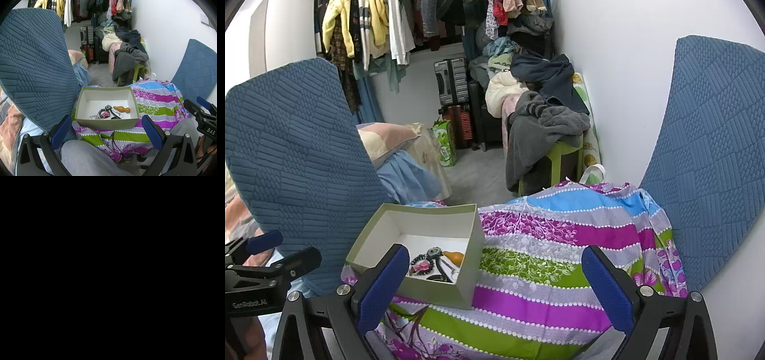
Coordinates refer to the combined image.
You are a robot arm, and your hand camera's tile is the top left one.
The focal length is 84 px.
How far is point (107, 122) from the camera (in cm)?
29.9
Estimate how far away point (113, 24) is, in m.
1.201
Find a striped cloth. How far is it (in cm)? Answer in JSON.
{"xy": [156, 107], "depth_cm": 44.8}
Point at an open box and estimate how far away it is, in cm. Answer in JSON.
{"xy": [107, 124], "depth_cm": 30.5}
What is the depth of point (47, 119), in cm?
18.1
